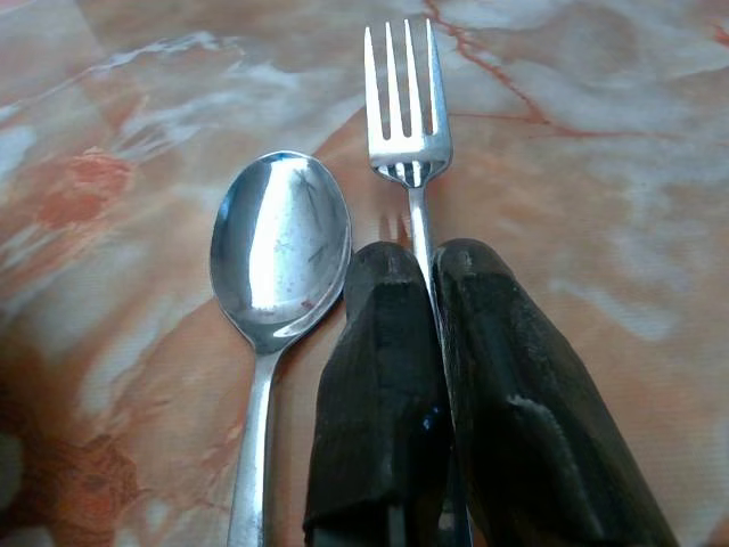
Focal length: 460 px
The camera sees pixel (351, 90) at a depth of 17.9 cm.
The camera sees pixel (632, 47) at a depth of 17.8 cm.
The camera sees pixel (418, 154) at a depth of 13.2 cm.
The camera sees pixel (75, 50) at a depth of 23.2 cm.
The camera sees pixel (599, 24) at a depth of 19.1 cm.
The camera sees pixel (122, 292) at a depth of 13.3 cm.
